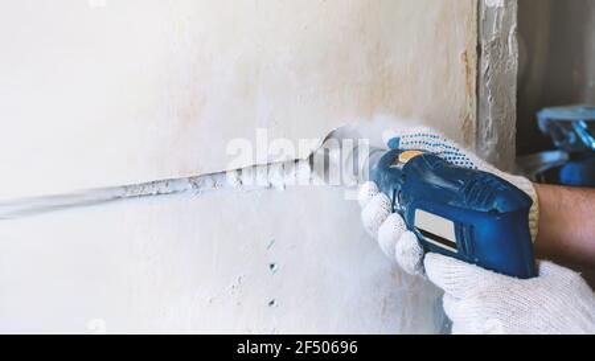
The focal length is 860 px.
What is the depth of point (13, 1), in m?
0.815
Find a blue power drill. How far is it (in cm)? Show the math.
Pixel: (459, 210)
Edges: (370, 158), (533, 255)
Size in pixels = sqrt((533 - 370)**2 + (255 - 158)**2) = 190 px
Physical size ~ 19.0 cm
Distance = focal length * physical size / size in pixels = 860 * 19.0 / 190 = 86.0 cm
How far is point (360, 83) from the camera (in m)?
1.042
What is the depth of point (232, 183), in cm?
97.4
